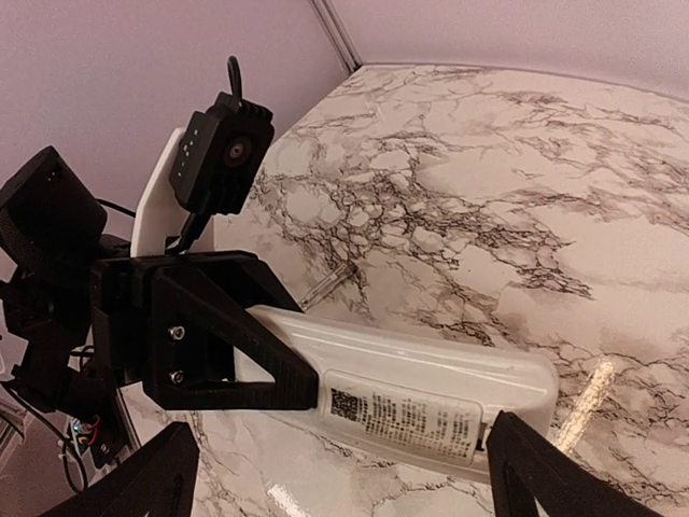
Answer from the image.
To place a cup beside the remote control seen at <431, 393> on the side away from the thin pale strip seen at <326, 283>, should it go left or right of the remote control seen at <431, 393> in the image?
right
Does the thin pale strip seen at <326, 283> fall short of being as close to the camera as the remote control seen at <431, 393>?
yes
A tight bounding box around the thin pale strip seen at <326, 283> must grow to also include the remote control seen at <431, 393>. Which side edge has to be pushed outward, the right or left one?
right
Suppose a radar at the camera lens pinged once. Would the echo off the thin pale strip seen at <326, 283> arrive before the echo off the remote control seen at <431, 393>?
no
